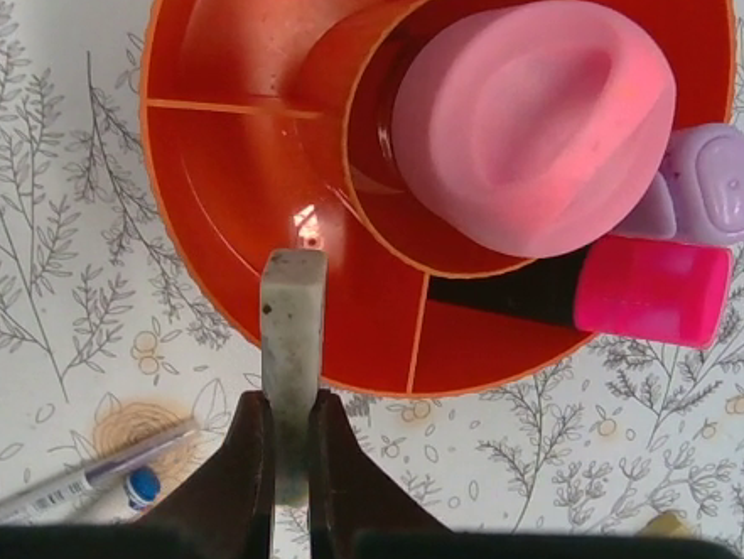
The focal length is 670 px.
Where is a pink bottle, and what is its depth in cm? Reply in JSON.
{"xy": [530, 129], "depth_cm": 10.0}
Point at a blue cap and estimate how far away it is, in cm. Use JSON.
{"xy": [144, 488], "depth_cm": 28.6}
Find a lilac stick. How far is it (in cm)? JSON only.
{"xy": [707, 186], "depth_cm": 12.1}
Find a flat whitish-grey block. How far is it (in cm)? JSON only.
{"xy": [294, 330], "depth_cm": 12.8}
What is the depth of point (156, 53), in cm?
15.3
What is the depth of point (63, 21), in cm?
22.8
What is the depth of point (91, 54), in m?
0.233
